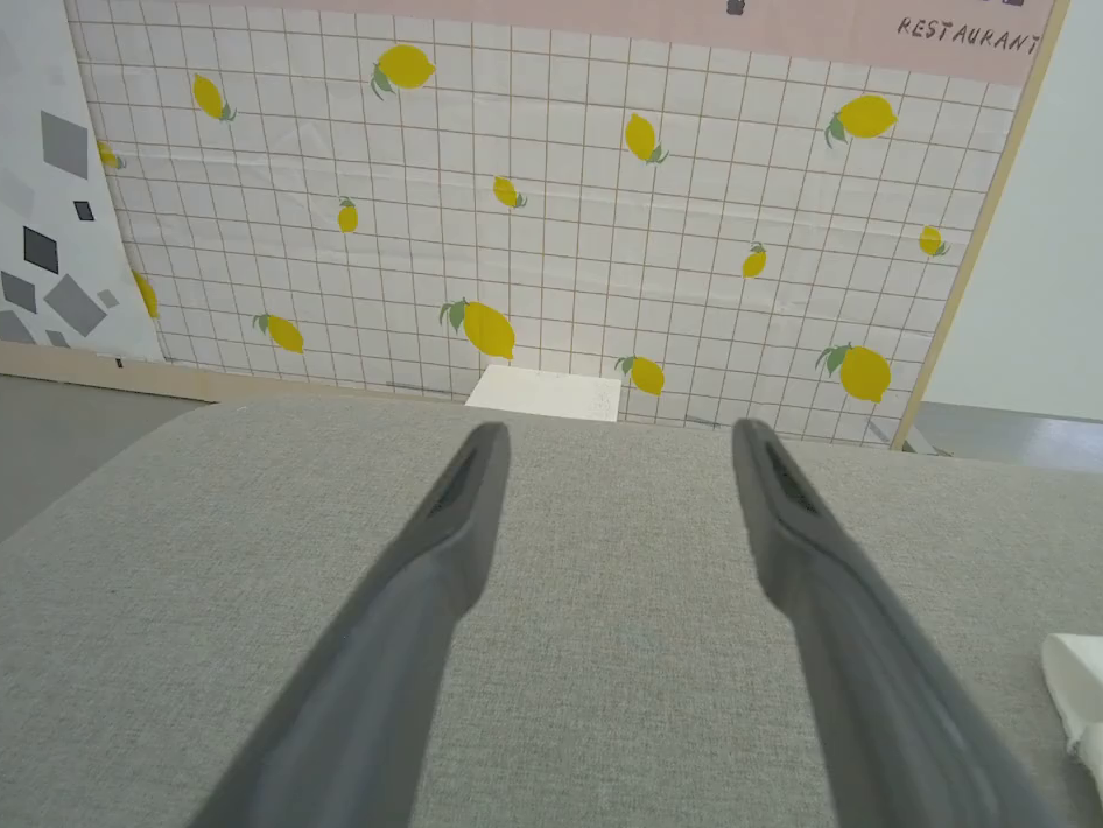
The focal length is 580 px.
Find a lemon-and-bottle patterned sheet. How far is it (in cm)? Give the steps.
Location: (437, 196)
Edge pixels: (110, 174), (959, 262)
Span in the image = sqrt((959 - 110)^2 + (262 - 174)^2) = 854 px
Real span: about 124.0 cm
Distance from the camera = focal length * real span / span in the image = 580 * 124.0 / 854 = 84.2 cm
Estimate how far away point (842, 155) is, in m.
0.74
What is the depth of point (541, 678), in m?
0.22
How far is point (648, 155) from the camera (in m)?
0.76
